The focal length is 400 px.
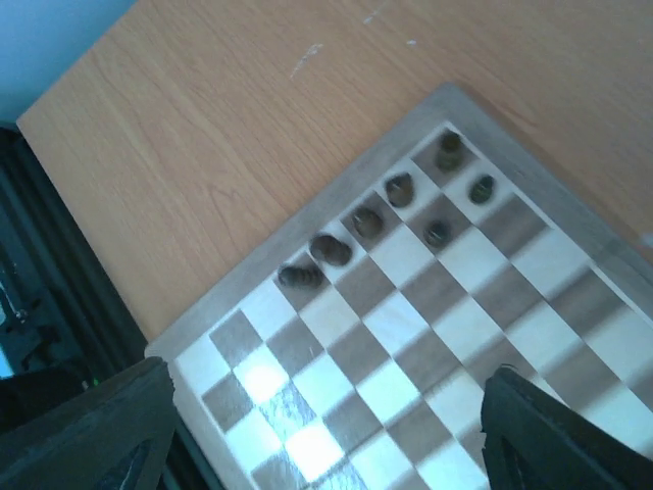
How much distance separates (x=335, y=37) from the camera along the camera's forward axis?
12.22 inches

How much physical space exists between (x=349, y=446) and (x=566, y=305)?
15.5 cm

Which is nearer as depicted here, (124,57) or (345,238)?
(345,238)

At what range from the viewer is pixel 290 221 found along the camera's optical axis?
0.28 meters

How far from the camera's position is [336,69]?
307 millimetres

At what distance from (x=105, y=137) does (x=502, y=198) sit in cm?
33.1

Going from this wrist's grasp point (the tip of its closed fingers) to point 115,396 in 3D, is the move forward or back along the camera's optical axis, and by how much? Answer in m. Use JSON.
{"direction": "back", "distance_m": 0.025}

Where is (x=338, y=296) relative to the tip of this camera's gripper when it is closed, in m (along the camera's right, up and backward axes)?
(0.006, 0.000, -0.166)

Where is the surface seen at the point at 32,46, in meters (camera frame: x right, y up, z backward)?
(-0.287, 0.193, -0.386)

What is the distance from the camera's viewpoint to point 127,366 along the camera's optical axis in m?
0.33

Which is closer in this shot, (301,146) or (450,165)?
(450,165)

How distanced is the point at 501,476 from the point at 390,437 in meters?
0.17

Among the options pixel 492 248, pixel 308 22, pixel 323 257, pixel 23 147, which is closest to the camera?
pixel 323 257

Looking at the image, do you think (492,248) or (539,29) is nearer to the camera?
(492,248)

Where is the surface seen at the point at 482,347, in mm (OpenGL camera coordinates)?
(92, -61, -236)

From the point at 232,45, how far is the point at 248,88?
0.04 meters

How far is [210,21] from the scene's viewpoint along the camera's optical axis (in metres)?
0.34

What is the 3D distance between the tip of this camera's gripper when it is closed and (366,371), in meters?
0.16

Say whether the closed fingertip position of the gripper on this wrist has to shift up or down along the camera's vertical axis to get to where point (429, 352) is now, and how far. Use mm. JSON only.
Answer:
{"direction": "down", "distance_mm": 32}

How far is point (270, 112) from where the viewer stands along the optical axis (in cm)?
31.6

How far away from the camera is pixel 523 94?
271 mm

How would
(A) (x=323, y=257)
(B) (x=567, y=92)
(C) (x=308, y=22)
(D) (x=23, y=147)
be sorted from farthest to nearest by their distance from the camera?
(D) (x=23, y=147) > (C) (x=308, y=22) > (B) (x=567, y=92) > (A) (x=323, y=257)

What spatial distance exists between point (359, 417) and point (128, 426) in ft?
0.65

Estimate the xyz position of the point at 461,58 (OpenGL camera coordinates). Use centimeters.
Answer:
(9.7, 13.3, -28.4)

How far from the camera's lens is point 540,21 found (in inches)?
10.79

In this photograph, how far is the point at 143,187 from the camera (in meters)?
0.34

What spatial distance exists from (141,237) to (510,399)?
12.55 inches
